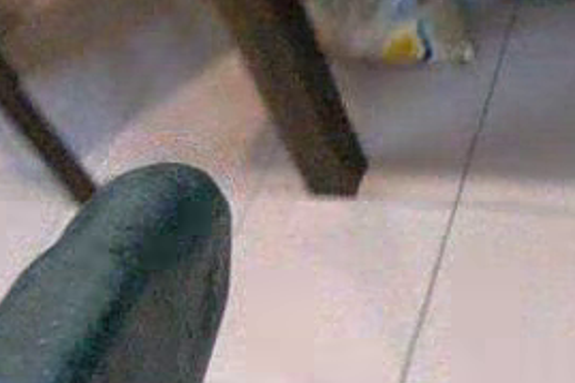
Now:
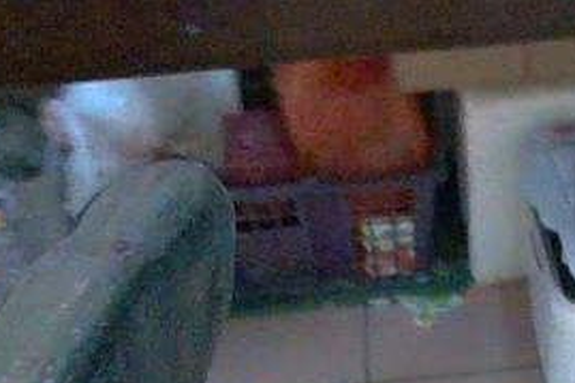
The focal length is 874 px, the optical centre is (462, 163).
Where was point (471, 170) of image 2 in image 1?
out of view
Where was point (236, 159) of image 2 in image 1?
out of view
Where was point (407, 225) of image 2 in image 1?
out of view
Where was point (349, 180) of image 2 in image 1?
out of view
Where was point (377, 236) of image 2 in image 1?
out of view
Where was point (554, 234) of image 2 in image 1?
out of view
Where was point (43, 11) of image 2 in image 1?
out of view
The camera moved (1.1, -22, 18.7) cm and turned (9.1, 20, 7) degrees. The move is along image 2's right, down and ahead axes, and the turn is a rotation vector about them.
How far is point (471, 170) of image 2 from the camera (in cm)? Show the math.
Same point in image 1: out of view, so can't triangulate
Depth ≈ 97.8 cm
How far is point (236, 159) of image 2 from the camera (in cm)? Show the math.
Same point in image 1: out of view, so can't triangulate
Depth ≈ 96.6 cm
